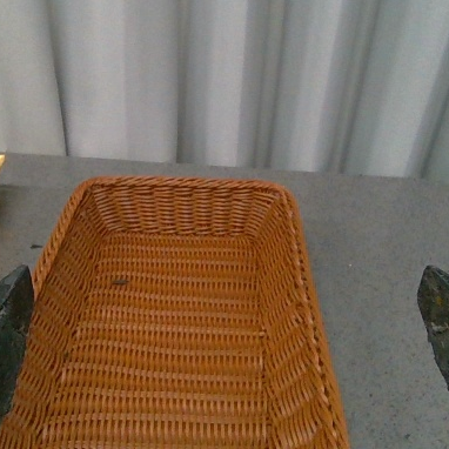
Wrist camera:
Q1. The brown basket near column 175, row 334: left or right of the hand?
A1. left

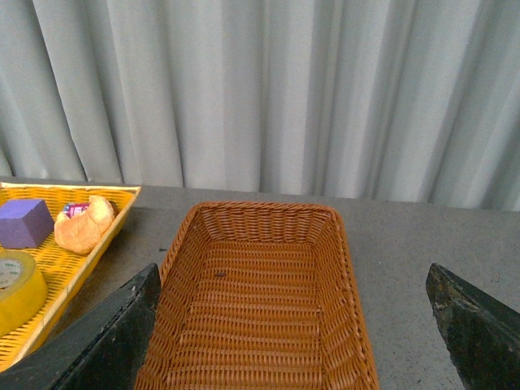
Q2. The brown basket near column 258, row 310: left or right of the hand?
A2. left

